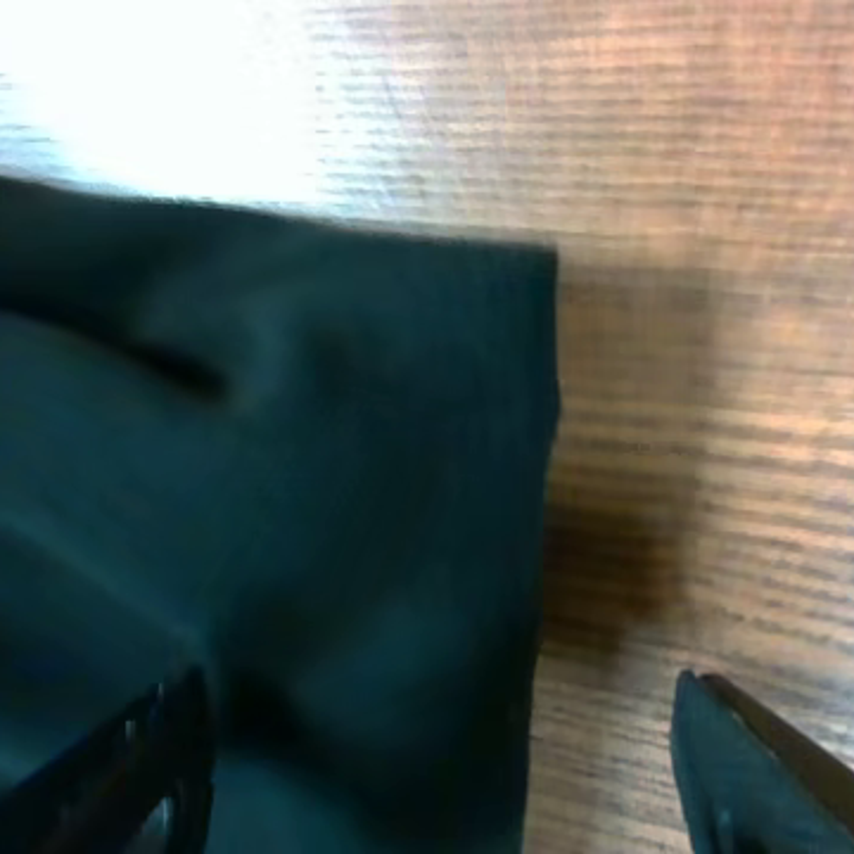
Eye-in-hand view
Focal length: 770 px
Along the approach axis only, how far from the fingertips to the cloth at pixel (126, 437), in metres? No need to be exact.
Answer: Approx. 0.03 metres.
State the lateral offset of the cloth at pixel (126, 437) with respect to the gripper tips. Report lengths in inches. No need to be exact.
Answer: 2 inches to the left to line up with the cloth at pixel (126, 437).
